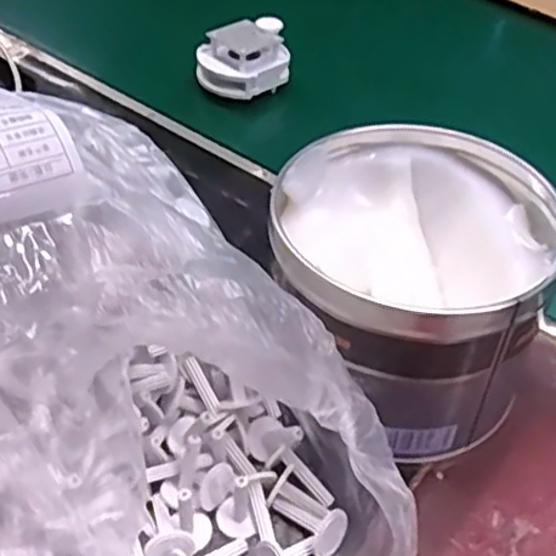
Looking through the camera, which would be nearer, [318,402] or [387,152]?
[318,402]

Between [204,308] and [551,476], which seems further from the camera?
[551,476]

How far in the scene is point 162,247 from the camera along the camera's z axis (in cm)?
28.6

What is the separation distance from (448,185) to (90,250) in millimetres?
184

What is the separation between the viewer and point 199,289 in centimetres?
26.6

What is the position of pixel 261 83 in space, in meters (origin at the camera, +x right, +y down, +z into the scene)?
(-0.012, -0.147, 0.551)

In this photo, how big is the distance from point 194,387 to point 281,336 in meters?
0.090

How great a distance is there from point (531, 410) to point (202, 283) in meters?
0.189

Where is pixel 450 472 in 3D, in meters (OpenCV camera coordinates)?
(0.079, 0.089, 0.340)

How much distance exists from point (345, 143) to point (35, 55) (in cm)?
34.9

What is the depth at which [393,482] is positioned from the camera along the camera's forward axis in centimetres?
27.6

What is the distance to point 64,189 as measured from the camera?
0.911 feet

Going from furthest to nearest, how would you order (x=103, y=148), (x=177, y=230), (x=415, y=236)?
(x=415, y=236), (x=103, y=148), (x=177, y=230)

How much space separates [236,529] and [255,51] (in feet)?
1.189

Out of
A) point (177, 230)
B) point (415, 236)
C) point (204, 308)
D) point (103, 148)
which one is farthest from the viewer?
point (415, 236)

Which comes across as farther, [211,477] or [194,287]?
[211,477]

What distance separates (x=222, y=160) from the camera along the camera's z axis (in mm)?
526

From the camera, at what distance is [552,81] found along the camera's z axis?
70.7 centimetres

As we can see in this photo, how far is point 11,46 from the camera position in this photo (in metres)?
0.587

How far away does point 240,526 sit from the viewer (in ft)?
1.037

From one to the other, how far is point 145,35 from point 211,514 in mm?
1433

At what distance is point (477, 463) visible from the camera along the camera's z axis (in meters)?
0.344

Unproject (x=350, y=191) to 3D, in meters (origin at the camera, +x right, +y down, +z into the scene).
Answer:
(0.036, -0.043, 0.367)
